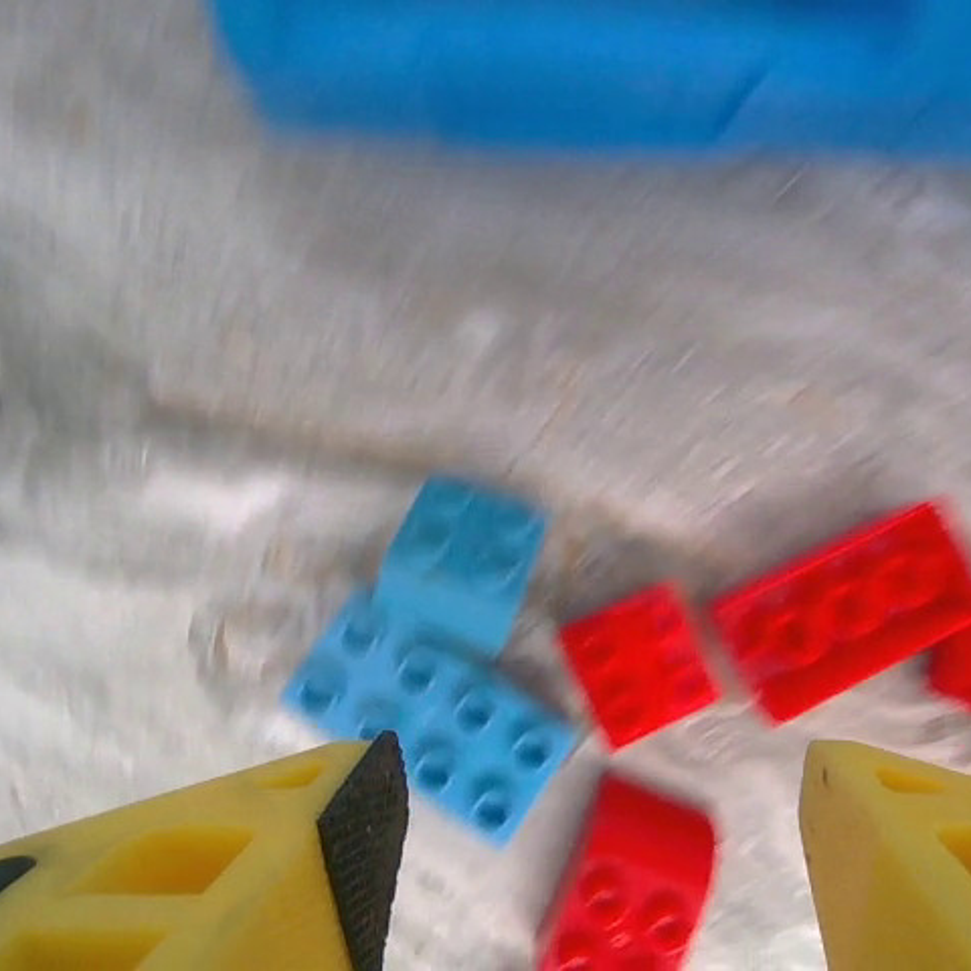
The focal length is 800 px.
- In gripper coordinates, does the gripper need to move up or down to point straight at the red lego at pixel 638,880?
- Down
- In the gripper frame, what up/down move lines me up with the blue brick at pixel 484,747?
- Down 6.4 cm
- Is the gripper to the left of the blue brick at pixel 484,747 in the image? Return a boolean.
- False
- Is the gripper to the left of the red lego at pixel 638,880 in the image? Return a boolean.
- True
